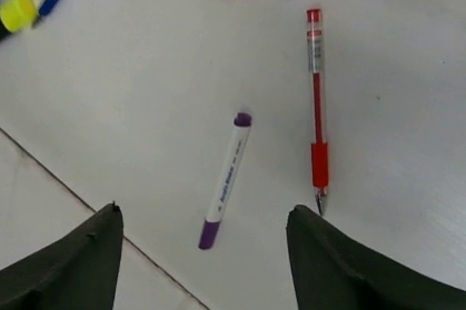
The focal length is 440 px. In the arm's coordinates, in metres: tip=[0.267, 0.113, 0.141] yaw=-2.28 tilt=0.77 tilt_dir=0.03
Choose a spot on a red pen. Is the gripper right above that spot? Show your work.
Red pen: at (319, 148)
Where the gripper would land: (343, 119)
Gap right in the picture ≈ -0.012 m
Gap up in the picture ≈ -0.020 m
Picture right, in the arm's axes = (cos(yaw), sin(yaw)) = (cos(-2.28), sin(-2.28)) = (-0.651, -0.759)
Picture up, in the arm's axes = (-sin(yaw), cos(yaw)) = (0.759, -0.651)
Move = gap right × picture right + gap up × picture up = -0.012 × (-0.651, -0.759) + (-0.020) × (0.759, -0.651) = (-0.007, 0.022) m
New position = tip + move = (0.267, 0.113) + (-0.007, 0.022) = (0.260, 0.135) m
Distance to move = √((-0.007)² + 0.022²) = 0.023 m
Lined up (within 0.02 m)? 0.023 ≥ 0.02, so no
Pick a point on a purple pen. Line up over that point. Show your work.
Purple pen: at (243, 122)
Where the gripper would land: (343, 119)
Gap right in the picture ≈ -0.069 m
Gap up in the picture ≈ -0.010 m
Picture right, in the arm's axes = (cos(yaw), sin(yaw)) = (cos(-2.28), sin(-2.28)) = (-0.651, -0.759)
Picture up, in the arm's axes = (-sin(yaw), cos(yaw)) = (0.759, -0.651)
Move = gap right × picture right + gap up × picture up = -0.069 × (-0.651, -0.759) + (-0.010) × (0.759, -0.651) = (0.037, 0.059) m
New position = tip + move = (0.267, 0.113) + (0.037, 0.059) = (0.304, 0.172) m
Distance to move = √(0.037² + 0.059²) = 0.070 m
Lined up before moving (within 0.02 m)? 0.070 ≥ 0.02, so no
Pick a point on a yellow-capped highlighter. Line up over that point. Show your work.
Yellow-capped highlighter: at (16, 15)
Where the gripper would land: (343, 119)
Gap right in the picture ≈ -0.299 m
Gap up in the picture ≈ 0.063 m
Picture right, in the arm's axes = (cos(yaw), sin(yaw)) = (cos(-2.28), sin(-2.28)) = (-0.651, -0.759)
Picture up, in the arm's axes = (-sin(yaw), cos(yaw)) = (0.759, -0.651)
Move = gap right × picture right + gap up × picture up = -0.299 × (-0.651, -0.759) + 0.063 × (0.759, -0.651) = (0.242, 0.186) m
New position = tip + move = (0.267, 0.113) + (0.242, 0.186) = (0.509, 0.299) m
Distance to move = √(0.242² + 0.186²) = 0.305 m
Lined up before moving (within 0.02 m)? 0.305 ≥ 0.02, so no
